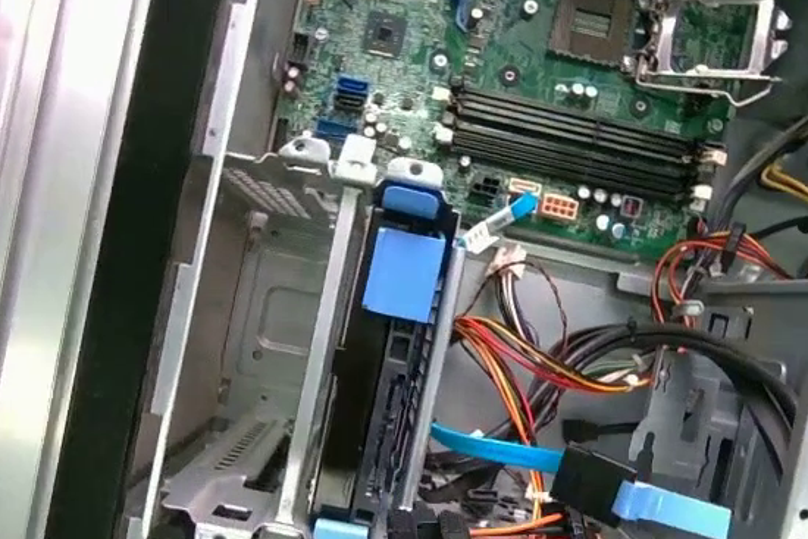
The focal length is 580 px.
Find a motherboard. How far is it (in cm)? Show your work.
Position in the image: (487, 65)
Edge pixels: (286, 55), (731, 110)
Size in the image = sqrt((731 - 286)^2 + (110 - 55)^2) = 448 px
True size: about 24.8 cm
Distance from the camera = focal length * true size / size in the image = 580 * 24.8 / 448 = 32.1 cm
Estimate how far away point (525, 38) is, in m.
0.322
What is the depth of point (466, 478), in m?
0.274
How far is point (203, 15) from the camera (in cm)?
16.2
